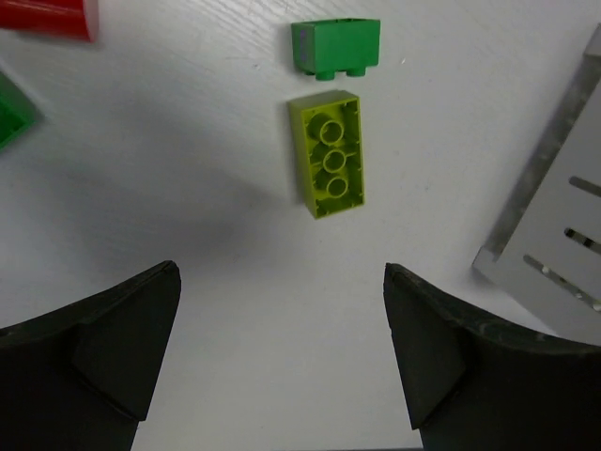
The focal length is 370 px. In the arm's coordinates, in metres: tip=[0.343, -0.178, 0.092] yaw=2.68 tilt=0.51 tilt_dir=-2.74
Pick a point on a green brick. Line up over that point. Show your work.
Green brick: pixel (17, 112)
Where the gripper would land: (238, 195)
Gap right in the image ≈ -0.090 m
Gap up in the image ≈ 0.057 m
Image right, in the arm's axes = (cos(yaw), sin(yaw)) = (cos(2.68), sin(2.68)) = (-0.895, 0.445)
Image up, in the arm's axes = (-sin(yaw), cos(yaw)) = (-0.445, -0.895)
Move = gap right × image right + gap up × image up = -0.090 × (-0.895, 0.445) + 0.057 × (-0.445, -0.895) = (0.055, -0.091) m
Goal = tip + move = (0.343, -0.178) + (0.055, -0.091) = (0.398, -0.269) m
Distance to move = √(0.055² + (-0.091)²) = 0.106 m
Lined up before moving (within 0.02 m)? 0.106 ≥ 0.02, so no
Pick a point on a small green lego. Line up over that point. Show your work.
Small green lego: pixel (326, 117)
Where the gripper would land: (238, 195)
Gap right in the image ≈ 0.044 m
Gap up in the image ≈ 0.046 m
Image right, in the arm's axes = (cos(yaw), sin(yaw)) = (cos(2.68), sin(2.68)) = (-0.895, 0.445)
Image up, in the arm's axes = (-sin(yaw), cos(yaw)) = (-0.445, -0.895)
Move = gap right × image right + gap up × image up = 0.044 × (-0.895, 0.445) + 0.046 × (-0.445, -0.895) = (-0.060, -0.022) m
Goal = tip + move = (0.343, -0.178) + (-0.060, -0.022) = (0.283, -0.200) m
Distance to move = √((-0.060)² + (-0.022)²) = 0.064 m
Lined up before moving (within 0.02 m)? 0.064 ≥ 0.02, so no
